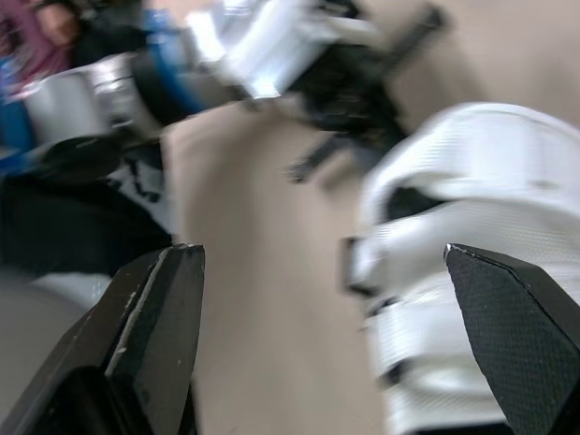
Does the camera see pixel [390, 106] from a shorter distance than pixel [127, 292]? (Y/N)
N
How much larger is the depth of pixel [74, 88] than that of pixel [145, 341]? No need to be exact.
201 mm
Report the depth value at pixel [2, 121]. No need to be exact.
252 mm
